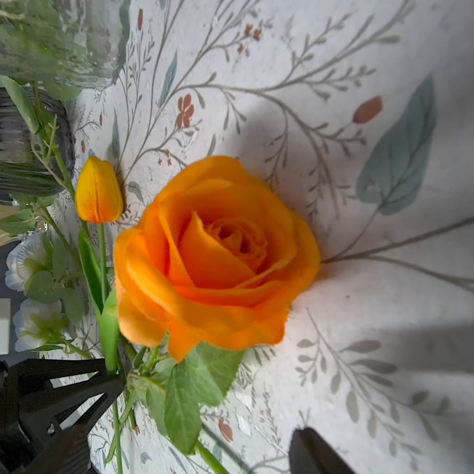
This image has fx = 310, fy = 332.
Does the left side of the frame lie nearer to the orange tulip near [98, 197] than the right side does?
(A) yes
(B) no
(A) yes
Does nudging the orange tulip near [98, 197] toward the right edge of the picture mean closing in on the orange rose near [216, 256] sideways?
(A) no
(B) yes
(B) yes
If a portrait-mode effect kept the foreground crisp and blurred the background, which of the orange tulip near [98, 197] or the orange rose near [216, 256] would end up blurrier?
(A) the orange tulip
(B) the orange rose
(A) the orange tulip
